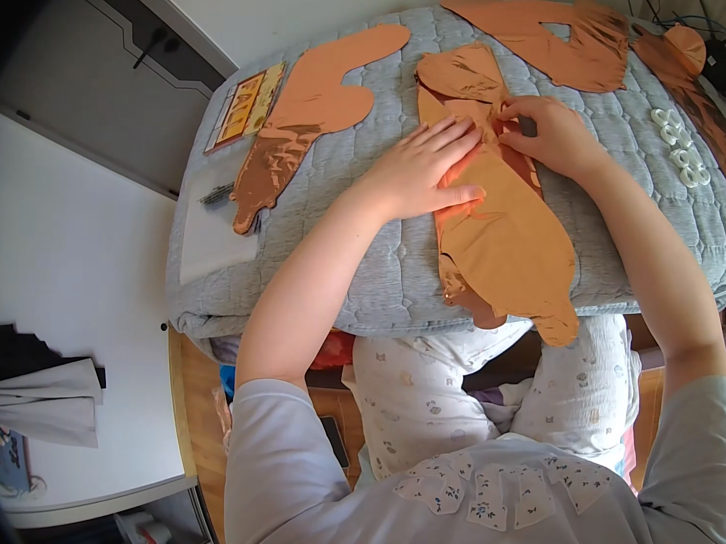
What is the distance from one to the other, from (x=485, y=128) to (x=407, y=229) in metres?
0.166

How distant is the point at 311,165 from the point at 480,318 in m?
0.308

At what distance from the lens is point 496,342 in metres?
0.471

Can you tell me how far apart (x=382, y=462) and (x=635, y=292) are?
1.578 ft

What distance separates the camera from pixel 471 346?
0.470 m

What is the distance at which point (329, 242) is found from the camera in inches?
11.98

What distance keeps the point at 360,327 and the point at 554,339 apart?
0.258m

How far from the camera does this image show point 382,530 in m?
0.187

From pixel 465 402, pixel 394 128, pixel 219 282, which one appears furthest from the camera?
pixel 465 402

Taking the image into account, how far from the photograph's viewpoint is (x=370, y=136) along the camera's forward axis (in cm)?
38.2

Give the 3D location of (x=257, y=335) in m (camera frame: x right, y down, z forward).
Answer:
(-0.117, 0.067, 0.312)

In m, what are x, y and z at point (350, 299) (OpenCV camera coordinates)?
(-0.014, 0.032, 0.350)

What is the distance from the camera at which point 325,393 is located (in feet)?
2.178

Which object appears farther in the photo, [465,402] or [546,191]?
[465,402]

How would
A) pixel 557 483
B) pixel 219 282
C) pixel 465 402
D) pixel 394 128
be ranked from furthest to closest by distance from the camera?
1. pixel 465 402
2. pixel 219 282
3. pixel 394 128
4. pixel 557 483

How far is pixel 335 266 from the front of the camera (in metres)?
0.305

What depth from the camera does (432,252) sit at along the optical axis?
31.8cm

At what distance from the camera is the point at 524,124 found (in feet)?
0.996

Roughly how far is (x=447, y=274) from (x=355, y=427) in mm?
526

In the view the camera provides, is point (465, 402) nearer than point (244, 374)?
No

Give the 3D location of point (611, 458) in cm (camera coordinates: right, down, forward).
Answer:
(43.5, 33.7, 32.0)

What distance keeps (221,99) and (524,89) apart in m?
0.621

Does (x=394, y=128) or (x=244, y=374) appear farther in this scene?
(x=394, y=128)
